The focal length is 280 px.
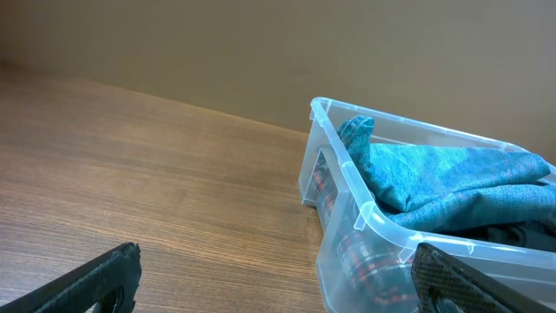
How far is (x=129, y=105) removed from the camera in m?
0.53

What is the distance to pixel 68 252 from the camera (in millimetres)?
256

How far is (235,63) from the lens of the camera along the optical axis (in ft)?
1.83

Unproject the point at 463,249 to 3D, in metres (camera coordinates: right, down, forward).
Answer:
(0.127, 0.064, 0.193)

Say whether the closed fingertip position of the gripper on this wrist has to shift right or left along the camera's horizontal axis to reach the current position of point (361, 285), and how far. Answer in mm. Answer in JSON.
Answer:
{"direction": "right", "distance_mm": 68}

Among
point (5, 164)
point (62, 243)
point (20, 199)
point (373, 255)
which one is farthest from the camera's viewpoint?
point (5, 164)

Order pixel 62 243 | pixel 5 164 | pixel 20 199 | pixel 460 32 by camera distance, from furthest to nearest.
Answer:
pixel 460 32
pixel 5 164
pixel 20 199
pixel 62 243

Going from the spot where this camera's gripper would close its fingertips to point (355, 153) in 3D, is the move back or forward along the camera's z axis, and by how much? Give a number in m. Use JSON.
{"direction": "forward", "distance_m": 0.181}

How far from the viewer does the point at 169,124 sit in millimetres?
508

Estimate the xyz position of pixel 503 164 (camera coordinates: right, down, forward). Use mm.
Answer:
(241, 8, 301)

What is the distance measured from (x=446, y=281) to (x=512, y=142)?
0.74 metres

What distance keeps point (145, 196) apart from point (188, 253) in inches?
4.02

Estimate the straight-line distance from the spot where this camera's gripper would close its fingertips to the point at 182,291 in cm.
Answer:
20.0

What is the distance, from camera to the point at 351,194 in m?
0.23

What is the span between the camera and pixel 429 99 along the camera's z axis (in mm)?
587

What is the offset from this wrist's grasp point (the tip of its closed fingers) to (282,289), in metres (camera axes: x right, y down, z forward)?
(0.004, 0.098, 0.187)

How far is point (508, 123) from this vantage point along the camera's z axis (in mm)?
610

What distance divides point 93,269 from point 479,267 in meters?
0.24

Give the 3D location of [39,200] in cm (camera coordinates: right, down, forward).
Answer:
(-25.5, 4.6, 29.7)

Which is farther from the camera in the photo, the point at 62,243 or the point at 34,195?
the point at 34,195

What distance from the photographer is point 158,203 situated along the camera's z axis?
0.34 meters

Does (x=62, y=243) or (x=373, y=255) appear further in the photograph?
(x=62, y=243)

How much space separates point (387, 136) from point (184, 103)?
41.2 cm

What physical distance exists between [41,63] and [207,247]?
1.840ft

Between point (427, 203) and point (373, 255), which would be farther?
point (427, 203)

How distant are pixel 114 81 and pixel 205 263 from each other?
47.8 cm

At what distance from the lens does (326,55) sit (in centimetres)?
54.5
